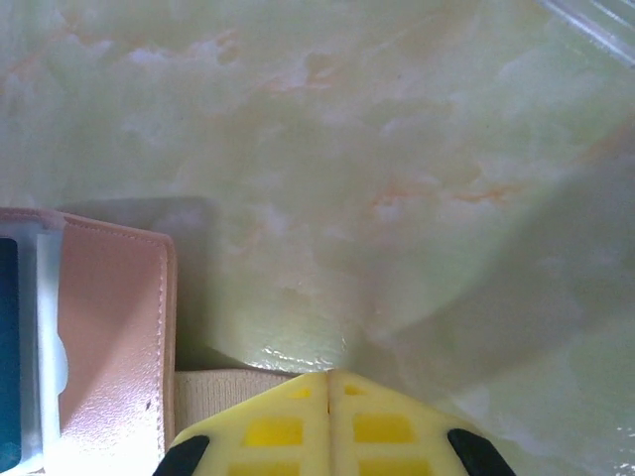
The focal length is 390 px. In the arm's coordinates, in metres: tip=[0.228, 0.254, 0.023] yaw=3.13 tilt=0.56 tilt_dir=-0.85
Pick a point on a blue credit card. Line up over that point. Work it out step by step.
Blue credit card: pixel (10, 312)
Spot straight below the gripper: (344, 373)
Offset right in the image ≈ -0.107 m
Offset up in the image ≈ 0.014 m
Image right, in the arm's axes = (cos(yaw), sin(yaw)) = (cos(3.13), sin(3.13)) = (-1.000, 0.012)
Image up, in the arm's axes = (-sin(yaw), cos(yaw)) = (-0.012, -1.000)
Move = offset right · image right + offset up · image up = -0.107 · (-1.000, 0.012) + 0.014 · (-0.012, -1.000) = (0.107, -0.015) m
Goal = tip + move = (0.228, 0.254) + (0.107, -0.015) = (0.335, 0.239) m
Length of the move = √(0.107² + (-0.015)²) = 0.108 m
Lined up before moving (within 0.02 m)? 0.108 ≥ 0.02, so no
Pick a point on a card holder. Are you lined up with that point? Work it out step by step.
Card holder: pixel (97, 292)
Spot straight below the gripper: (344, 373)
Offset right in the image ≈ -0.073 m
Offset up in the image ≈ 0.021 m
Image right, in the arm's axes = (cos(yaw), sin(yaw)) = (cos(3.13), sin(3.13)) = (-1.000, 0.012)
Image up, in the arm's axes = (-sin(yaw), cos(yaw)) = (-0.012, -1.000)
Move = offset right · image right + offset up · image up = -0.073 · (-1.000, 0.012) + 0.021 · (-0.012, -1.000) = (0.073, -0.022) m
Goal = tip + move = (0.228, 0.254) + (0.073, -0.022) = (0.301, 0.232) m
Length of the move = √(0.073² + (-0.022)²) = 0.076 m
Lined up (within 0.02 m)? 0.076 ≥ 0.02, so no
